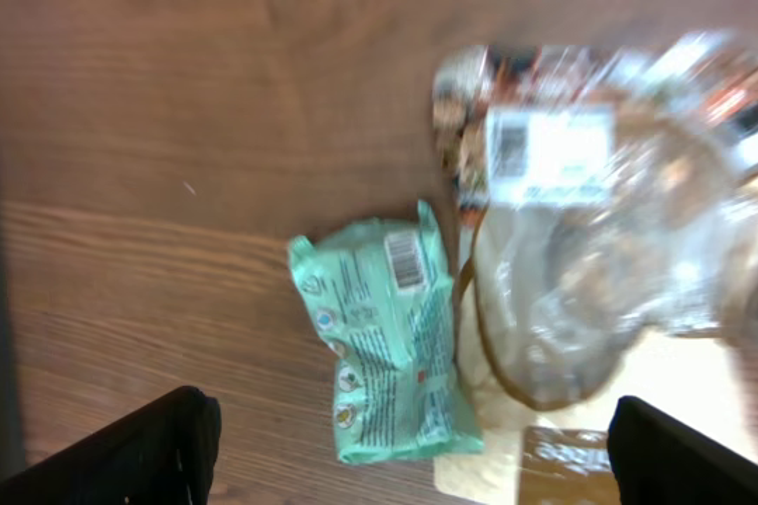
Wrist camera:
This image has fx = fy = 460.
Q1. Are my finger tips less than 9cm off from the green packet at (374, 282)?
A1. No.

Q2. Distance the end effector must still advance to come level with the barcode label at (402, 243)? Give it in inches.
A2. 5.0

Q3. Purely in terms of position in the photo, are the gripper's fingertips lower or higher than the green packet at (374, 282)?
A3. Lower.

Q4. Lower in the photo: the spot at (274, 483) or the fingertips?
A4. The spot at (274, 483).

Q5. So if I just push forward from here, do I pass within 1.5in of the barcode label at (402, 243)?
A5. Yes.

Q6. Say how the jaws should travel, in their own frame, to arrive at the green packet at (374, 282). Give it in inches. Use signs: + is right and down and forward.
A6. (-0.6, 1.5, 4.8)

